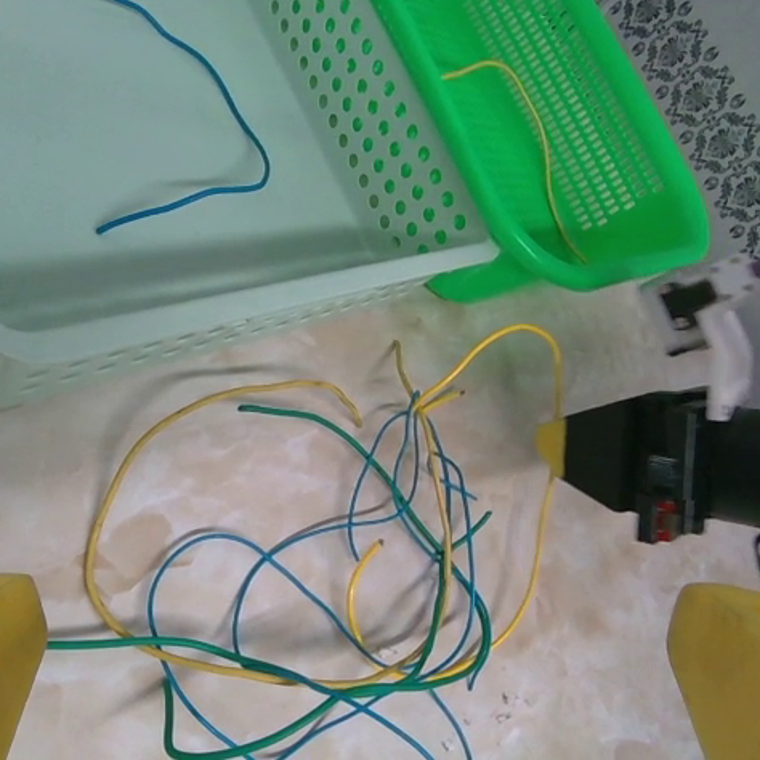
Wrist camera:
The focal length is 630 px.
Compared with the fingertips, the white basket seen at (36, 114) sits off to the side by 15.5 cm to the left.
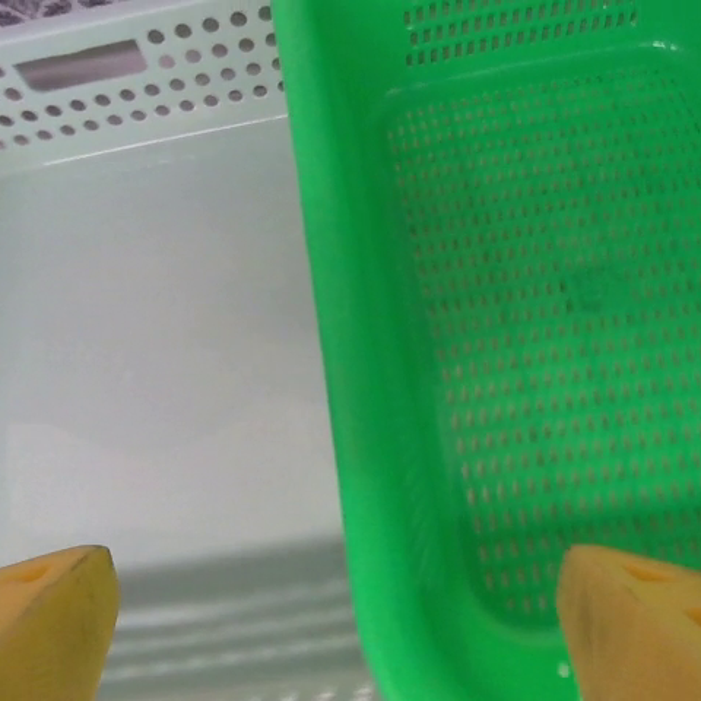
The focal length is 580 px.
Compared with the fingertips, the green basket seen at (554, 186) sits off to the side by 11.8 cm to the right.
